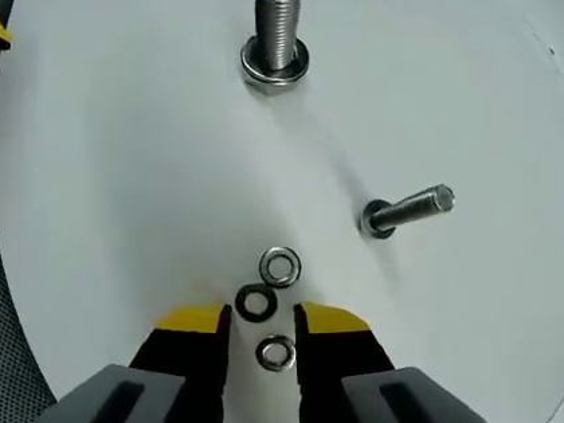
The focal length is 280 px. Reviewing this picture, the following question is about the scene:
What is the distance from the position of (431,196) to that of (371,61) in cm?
11.6

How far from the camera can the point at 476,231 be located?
14.5cm

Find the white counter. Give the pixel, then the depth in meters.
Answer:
(140, 169), 0.133 meters

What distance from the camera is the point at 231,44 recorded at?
5.91 inches

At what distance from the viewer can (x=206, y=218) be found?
0.435 ft

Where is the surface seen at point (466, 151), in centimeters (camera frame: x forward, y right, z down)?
(15.3, 12.1, -3.5)

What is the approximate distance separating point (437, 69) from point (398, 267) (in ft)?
0.460

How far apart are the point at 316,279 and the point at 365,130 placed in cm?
8.3

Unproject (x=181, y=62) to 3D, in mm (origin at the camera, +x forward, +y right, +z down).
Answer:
(146, -59, -90)

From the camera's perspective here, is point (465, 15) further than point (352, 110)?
Yes

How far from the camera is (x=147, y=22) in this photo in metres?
0.150

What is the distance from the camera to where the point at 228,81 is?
14.6 cm

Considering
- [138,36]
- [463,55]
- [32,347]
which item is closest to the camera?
[32,347]

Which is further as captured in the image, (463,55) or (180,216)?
(463,55)

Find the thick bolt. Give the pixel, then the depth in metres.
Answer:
[277,28], 0.105 metres

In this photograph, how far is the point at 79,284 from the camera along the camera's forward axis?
12.0cm

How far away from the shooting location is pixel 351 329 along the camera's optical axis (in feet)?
0.300

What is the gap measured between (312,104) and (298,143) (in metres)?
0.025

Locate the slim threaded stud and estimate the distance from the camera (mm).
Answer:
(411, 211), 98 mm

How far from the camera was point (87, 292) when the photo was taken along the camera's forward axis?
0.394ft
